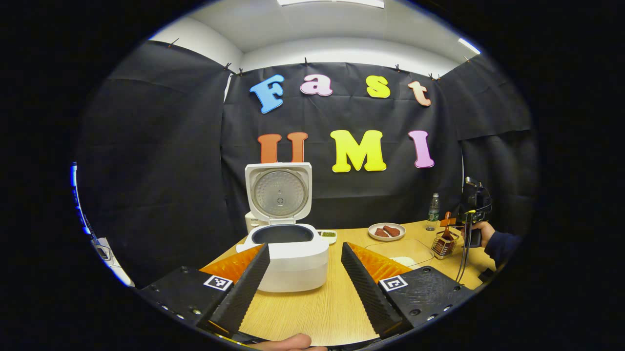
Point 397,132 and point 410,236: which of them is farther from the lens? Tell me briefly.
Comparing point 410,236 and point 397,132, the more distant object is point 397,132.
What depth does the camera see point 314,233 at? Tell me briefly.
From the viewpoint of this photo, point 314,233 is 47.6 centimetres away.
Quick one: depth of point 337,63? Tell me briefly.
From the lens, point 337,63 is about 89.9 centimetres away.
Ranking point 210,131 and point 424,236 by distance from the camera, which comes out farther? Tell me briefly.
Looking at point 210,131 and point 424,236, the one further back is point 210,131.
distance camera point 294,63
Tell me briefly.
Point 294,63 sits 90.4 centimetres from the camera.
